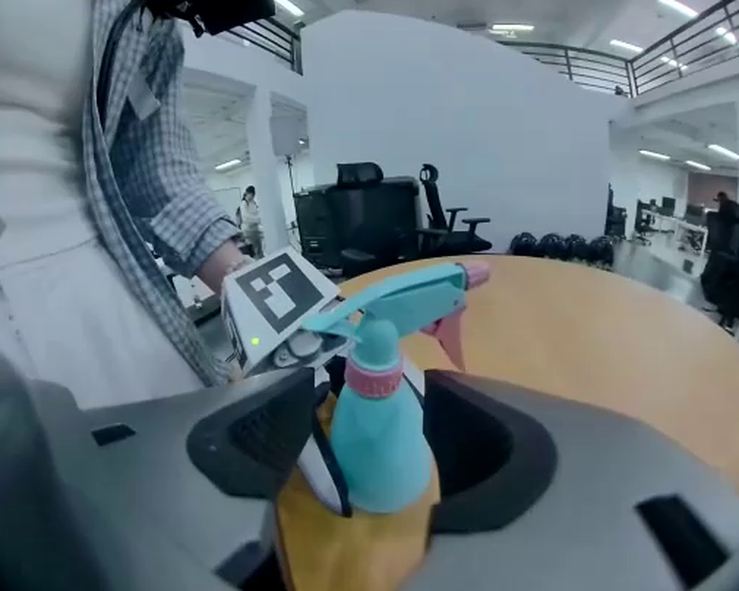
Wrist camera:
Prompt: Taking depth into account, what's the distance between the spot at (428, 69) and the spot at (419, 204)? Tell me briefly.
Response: distance from the spot at (428, 69) to the spot at (419, 204) is roughly 1626 millimetres

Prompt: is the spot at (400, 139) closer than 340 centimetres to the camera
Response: Yes.

